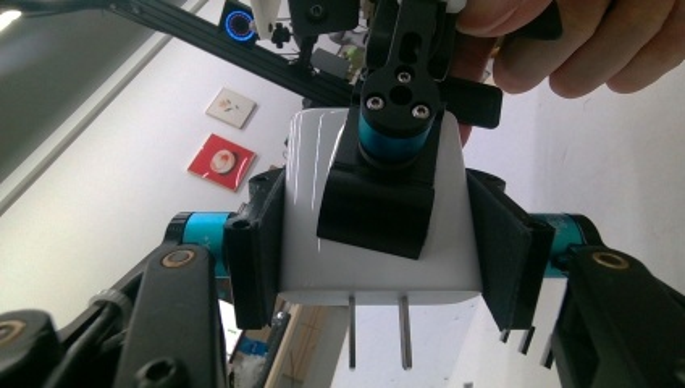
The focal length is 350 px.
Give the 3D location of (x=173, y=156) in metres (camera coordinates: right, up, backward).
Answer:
(-1.576, 0.354, -3.257)

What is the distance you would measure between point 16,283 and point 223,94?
7.619ft

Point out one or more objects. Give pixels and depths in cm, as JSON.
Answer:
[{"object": "charger", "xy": [307, 201], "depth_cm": 8.4}]

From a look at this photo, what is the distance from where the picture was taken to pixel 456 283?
3.17 inches

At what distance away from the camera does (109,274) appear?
111.99 inches

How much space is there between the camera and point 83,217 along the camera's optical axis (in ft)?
9.60

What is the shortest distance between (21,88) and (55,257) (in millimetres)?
1584

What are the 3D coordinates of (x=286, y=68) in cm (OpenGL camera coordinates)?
(-21.7, 48.4, -135.4)

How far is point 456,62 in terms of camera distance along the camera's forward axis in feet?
0.46

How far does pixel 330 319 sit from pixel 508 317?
202.0 cm

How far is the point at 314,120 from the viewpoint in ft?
0.30

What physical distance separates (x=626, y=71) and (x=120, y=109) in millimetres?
3915

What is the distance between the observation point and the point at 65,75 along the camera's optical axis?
3239 millimetres

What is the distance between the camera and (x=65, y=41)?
331.8 cm

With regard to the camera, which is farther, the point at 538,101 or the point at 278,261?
the point at 538,101

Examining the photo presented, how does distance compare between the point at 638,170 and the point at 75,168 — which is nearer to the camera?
the point at 638,170

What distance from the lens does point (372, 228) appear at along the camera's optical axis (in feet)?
0.27

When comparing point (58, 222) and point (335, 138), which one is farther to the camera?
point (58, 222)
